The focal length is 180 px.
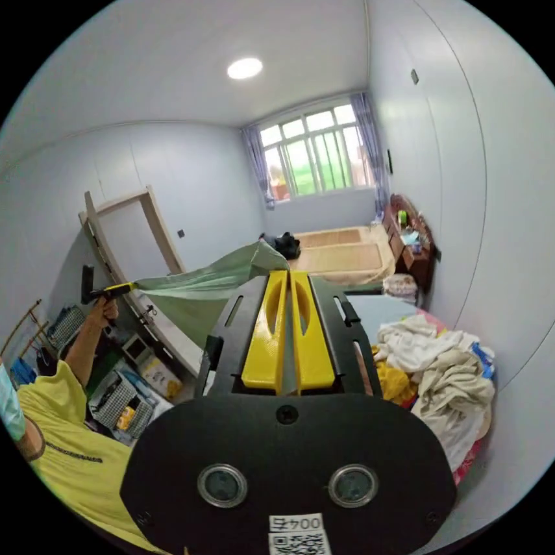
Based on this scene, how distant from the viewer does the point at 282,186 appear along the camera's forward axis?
421.0cm

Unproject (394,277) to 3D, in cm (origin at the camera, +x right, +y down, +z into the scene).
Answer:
(121.5, -0.3, 165.8)

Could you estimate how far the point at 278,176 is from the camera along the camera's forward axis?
162.26 inches

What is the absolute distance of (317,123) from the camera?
312.7cm

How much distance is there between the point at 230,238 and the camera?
12.188ft

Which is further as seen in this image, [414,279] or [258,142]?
[258,142]

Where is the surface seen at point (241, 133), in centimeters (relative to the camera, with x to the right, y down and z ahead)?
(-96.5, -355.8, 367.8)

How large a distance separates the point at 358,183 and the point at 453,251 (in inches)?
123.71

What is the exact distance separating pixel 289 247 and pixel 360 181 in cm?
230.2

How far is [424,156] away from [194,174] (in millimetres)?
3435

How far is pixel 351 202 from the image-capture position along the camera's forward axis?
361.8cm

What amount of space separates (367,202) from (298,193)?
165.2 cm

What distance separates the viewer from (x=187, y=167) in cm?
269.6

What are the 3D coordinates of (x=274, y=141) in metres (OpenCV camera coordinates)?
(-0.116, -3.262, 3.681)

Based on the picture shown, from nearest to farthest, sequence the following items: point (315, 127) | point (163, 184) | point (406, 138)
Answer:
point (406, 138)
point (163, 184)
point (315, 127)

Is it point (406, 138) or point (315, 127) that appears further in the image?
point (315, 127)

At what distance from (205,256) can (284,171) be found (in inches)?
108.06

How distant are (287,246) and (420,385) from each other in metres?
2.842

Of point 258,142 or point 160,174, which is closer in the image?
point 160,174

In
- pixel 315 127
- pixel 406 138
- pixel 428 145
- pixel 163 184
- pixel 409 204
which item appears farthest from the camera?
pixel 315 127

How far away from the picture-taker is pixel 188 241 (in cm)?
291.0

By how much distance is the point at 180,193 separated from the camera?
2.661 m

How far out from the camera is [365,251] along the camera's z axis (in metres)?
2.526
